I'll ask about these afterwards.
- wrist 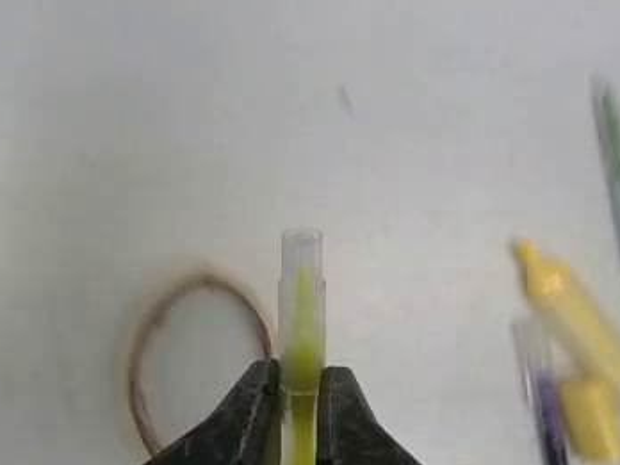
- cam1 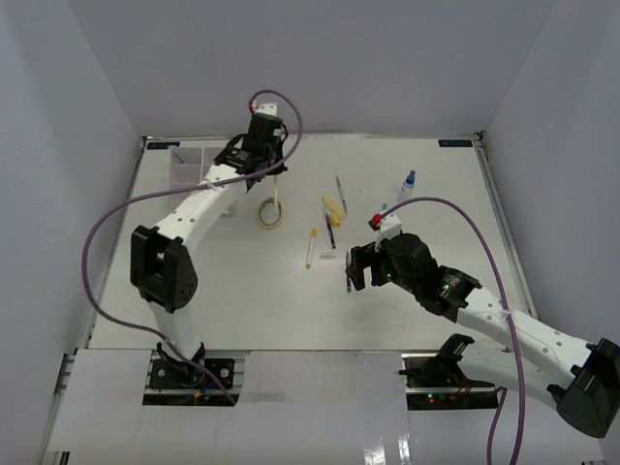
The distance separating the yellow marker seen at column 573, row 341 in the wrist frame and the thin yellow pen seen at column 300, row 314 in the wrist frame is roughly 227 mm.
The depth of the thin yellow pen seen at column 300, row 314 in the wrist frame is 155 mm.
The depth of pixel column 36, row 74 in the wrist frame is 345 mm.
